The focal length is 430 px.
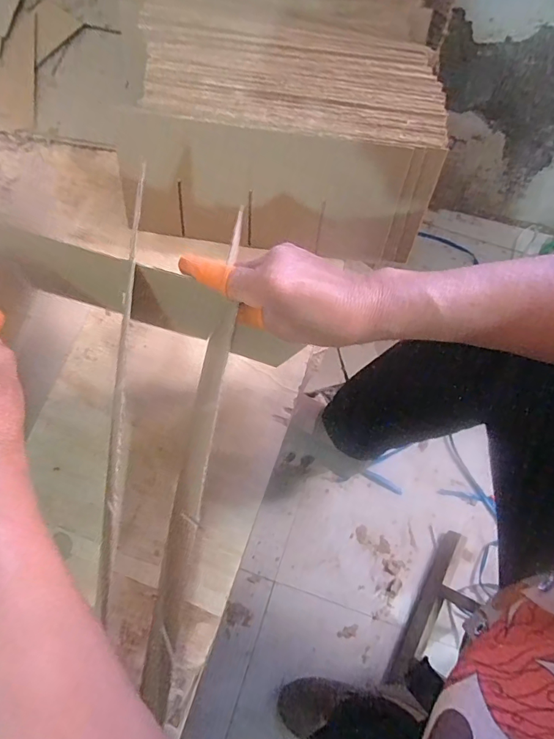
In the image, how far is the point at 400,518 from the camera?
2.501 feet

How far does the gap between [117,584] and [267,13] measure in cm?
62.0

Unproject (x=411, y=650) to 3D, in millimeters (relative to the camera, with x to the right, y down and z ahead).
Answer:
(216, 451, 676)

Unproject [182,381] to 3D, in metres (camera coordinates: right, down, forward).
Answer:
(-0.109, 0.014, 0.494)

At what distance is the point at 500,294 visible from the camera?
0.29 m

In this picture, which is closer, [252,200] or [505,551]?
[505,551]

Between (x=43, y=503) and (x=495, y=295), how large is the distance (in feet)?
1.48

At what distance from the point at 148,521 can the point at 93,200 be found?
406 millimetres

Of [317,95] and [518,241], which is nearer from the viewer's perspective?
[317,95]

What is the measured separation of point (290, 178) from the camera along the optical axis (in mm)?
481

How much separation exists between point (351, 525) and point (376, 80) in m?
0.65

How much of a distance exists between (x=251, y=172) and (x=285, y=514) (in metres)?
0.55

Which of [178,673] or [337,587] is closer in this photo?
[178,673]

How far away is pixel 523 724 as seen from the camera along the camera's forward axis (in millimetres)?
209

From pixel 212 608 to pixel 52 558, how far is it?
22.2 centimetres

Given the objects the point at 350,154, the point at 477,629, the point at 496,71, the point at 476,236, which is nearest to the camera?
the point at 477,629

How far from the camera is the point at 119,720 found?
0.668 feet

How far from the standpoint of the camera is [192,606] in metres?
0.41

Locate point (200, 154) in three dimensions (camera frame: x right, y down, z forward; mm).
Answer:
(-84, -235, 479)

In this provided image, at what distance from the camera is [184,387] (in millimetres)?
491

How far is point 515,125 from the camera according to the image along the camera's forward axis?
30.49 inches

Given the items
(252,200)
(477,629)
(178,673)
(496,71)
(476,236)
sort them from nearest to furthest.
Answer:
(477,629), (178,673), (252,200), (496,71), (476,236)

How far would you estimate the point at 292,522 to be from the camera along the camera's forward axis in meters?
0.75
